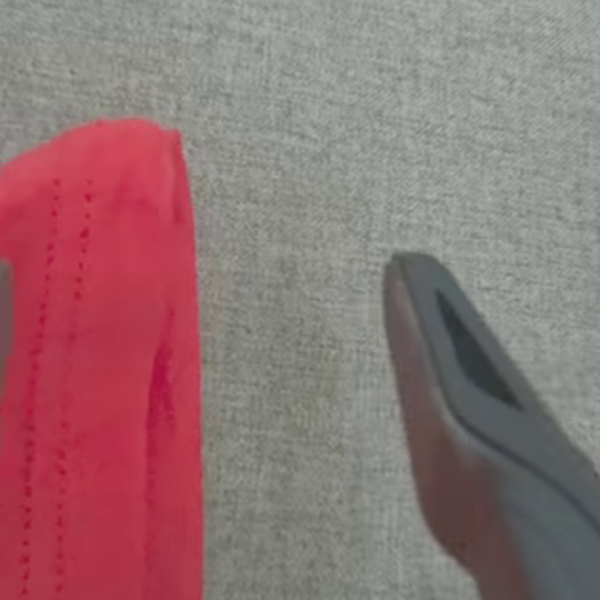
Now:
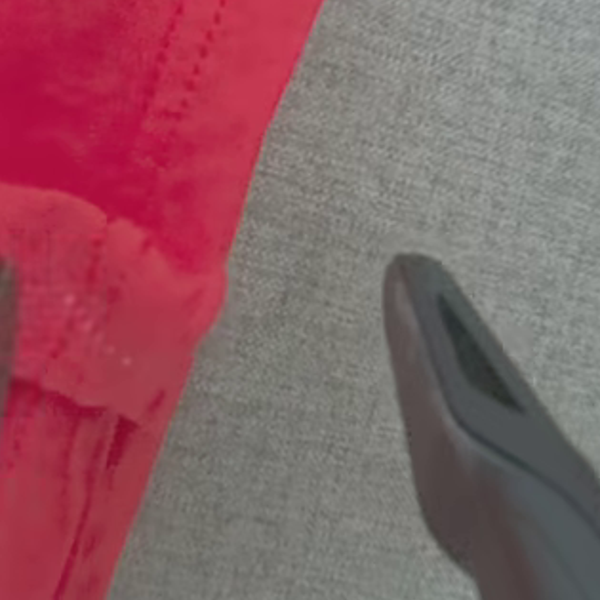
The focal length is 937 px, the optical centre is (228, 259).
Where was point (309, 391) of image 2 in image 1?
out of view
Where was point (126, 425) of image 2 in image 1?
out of view
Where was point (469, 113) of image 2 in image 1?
out of view
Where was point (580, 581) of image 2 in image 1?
on the gripper
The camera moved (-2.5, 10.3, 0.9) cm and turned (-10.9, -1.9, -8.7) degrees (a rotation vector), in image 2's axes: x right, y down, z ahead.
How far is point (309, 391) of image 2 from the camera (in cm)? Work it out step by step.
Match in image 1: out of view, so can't triangulate
Estimated depth ≈ 14.8 cm
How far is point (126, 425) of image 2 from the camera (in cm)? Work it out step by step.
Match in image 1: out of view, so can't triangulate
Estimated depth ≈ 14.2 cm
